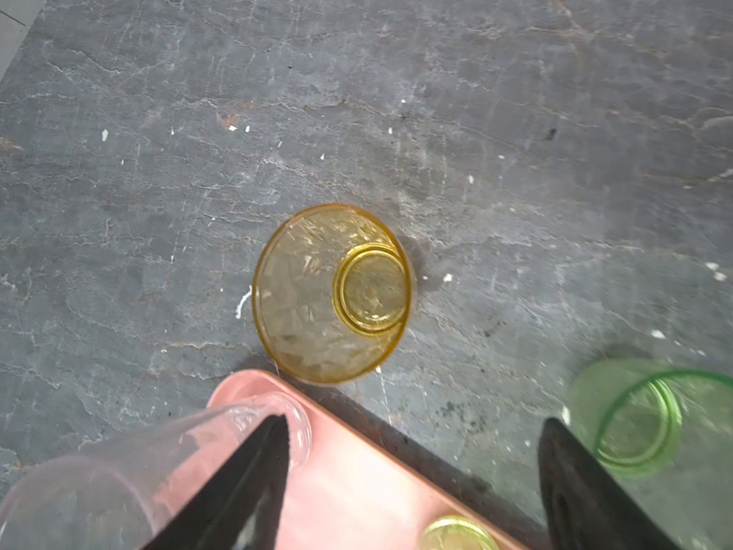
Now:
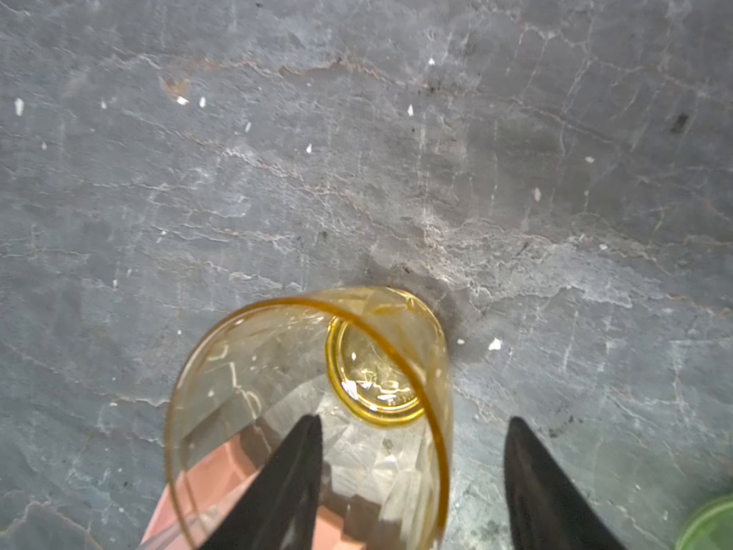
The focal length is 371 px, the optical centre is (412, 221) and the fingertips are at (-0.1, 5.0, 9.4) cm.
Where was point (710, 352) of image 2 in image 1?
[579, 270]
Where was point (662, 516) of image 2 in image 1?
[559, 382]
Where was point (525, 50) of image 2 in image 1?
[460, 93]
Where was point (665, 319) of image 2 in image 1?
[551, 251]
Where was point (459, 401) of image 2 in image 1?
[425, 318]
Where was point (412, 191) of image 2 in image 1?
[391, 181]
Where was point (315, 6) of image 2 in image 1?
[328, 68]
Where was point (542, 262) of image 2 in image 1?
[476, 221]
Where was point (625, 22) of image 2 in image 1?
[517, 77]
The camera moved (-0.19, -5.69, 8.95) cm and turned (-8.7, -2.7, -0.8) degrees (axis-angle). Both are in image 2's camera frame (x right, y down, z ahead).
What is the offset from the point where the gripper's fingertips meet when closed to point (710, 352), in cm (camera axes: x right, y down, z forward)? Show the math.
Same point in image 1: (579, 270)
Lens distortion: small
With the camera's turn undone = (579, 270) rotated by (8.7, 2.7, 0.8) degrees = (599, 216)
Parallax in y = 216 − 352 = -136 px
Pixels from centre = 216 − 221 = -5 px
Depth = (focal length × move down − pixels from centre × move ahead) / parallax = (371 × (-5.69) − (-5) × 8.95) / (-136) = (-2110.99 − (-44.75)) / (-136) = -2066.24 / (-136) = 15.2 cm
Right of the camera ≈ 12.3 cm
Down from the camera ≈ 5.0 cm
From the fingertips = (right, down, depth) − fingertips = (12.3, 5.0, 15.2) − (-0.1, 5.0, 9.4) = (12.4, 0.0, 5.8) cm
Between the fingers? no
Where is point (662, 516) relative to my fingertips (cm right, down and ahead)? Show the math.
Same point in image 1: (559, 382)
Lens distortion: small
With the camera's turn undone = (559, 382) rotated by (8.7, 2.7, 0.8) degrees = (569, 323)
Parallax in y = 323 − 516 = -193 px
Pixels from centre = 323 − 221 = 102 px
Depth = (focal length × move down − pixels from centre × move ahead) / parallax = (371 × (-5.69) − 102 × 8.95) / (-193) = (-2110.99 − 912.9) / (-193) = -3023.89 / (-193) = 15.7 cm
Right of the camera ≈ 10.7 cm
Down from the camera ≈ 11.7 cm
From the fingertips = (right, down, depth) − fingertips = (10.7, 11.7, 15.7) − (-0.1, 5.0, 9.4) = (10.8, 6.7, 6.3) cm
Between the fingers? no
